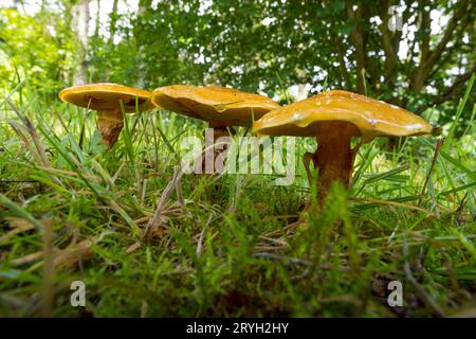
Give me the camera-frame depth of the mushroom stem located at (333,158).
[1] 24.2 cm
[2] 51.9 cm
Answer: [1]
